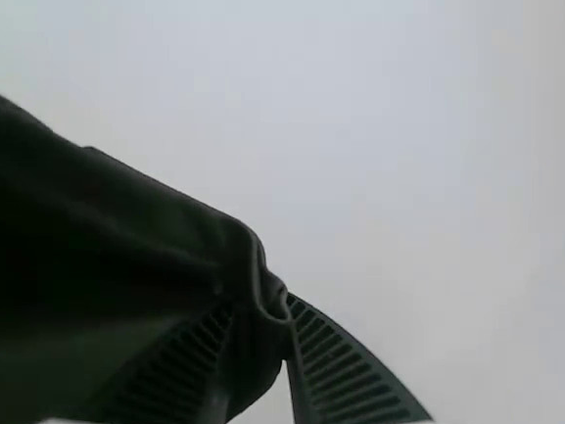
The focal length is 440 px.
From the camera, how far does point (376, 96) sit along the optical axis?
0.366 meters

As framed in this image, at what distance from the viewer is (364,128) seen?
14.35 inches

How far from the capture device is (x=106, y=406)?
82 millimetres

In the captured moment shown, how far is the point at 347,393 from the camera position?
3.52 inches

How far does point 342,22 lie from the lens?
0.365 meters

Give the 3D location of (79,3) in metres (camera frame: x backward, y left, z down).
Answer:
(-0.347, 0.155, -0.160)

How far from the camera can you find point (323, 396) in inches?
3.50

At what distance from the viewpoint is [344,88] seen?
1.193 feet

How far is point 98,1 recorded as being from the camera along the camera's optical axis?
348 millimetres

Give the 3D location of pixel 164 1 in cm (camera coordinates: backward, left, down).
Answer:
(-35.3, 9.3, -16.5)

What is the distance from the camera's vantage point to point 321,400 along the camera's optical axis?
0.087 m
